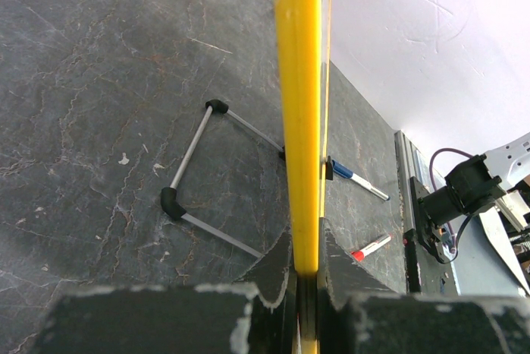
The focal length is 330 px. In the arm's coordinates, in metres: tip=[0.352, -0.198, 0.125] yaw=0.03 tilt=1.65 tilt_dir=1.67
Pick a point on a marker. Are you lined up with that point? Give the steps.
Marker: at (342, 171)
Spot straight below the gripper: (190, 311)
Error right in the picture ~ 0.167 m
Error up in the picture ~ 0.256 m
Picture right, in the arm's axes = (cos(yaw), sin(yaw)) = (cos(0.03), sin(0.03)) = (1.000, 0.030)
Picture up, in the arm's axes = (-sin(yaw), cos(yaw)) = (-0.030, 1.000)
Move = error right * picture right + error up * picture up = 0.167 * (1.000, 0.030) + 0.256 * (-0.030, 1.000) = (0.159, 0.261) m
New position = tip + move = (0.352, -0.198) + (0.159, 0.261) = (0.511, 0.063) m
Length of the move = sqrt(0.159**2 + 0.261**2) = 0.306 m
Lined up (within 0.02 m)? 0.306 >= 0.02, so no
